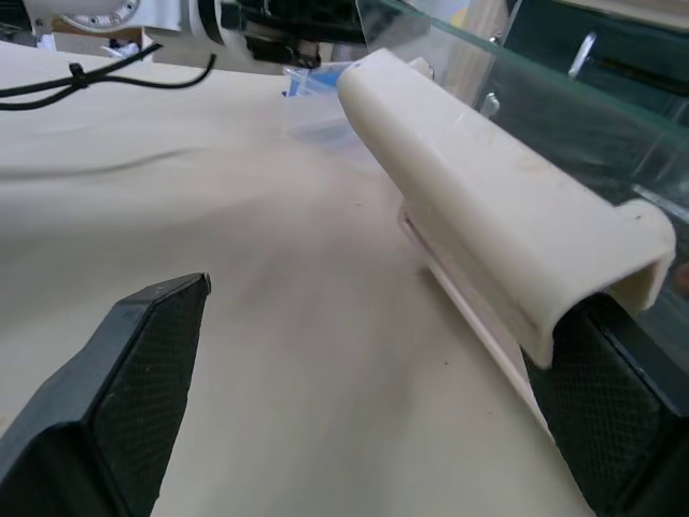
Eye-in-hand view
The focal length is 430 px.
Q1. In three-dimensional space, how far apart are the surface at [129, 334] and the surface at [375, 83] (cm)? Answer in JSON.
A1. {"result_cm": 7.7}

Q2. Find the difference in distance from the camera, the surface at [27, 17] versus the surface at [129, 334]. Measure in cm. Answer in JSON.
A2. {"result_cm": 17.6}

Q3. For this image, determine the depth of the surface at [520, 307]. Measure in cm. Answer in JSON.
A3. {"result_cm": 7.2}

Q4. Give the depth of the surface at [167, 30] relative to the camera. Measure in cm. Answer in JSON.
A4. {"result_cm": 25.0}

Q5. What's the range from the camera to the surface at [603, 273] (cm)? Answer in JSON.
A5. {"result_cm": 6.6}

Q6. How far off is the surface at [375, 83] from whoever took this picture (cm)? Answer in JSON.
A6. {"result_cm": 10.2}

